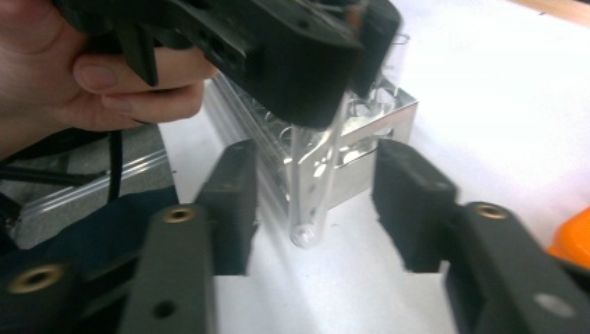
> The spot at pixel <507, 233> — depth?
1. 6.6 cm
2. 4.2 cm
1
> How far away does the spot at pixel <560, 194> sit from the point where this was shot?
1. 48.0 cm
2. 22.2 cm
2
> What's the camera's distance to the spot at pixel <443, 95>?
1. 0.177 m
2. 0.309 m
2
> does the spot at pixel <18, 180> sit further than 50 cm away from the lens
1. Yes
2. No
1
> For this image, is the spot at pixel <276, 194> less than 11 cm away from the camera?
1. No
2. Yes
1
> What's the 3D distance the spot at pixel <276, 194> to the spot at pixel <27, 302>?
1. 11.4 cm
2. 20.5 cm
2
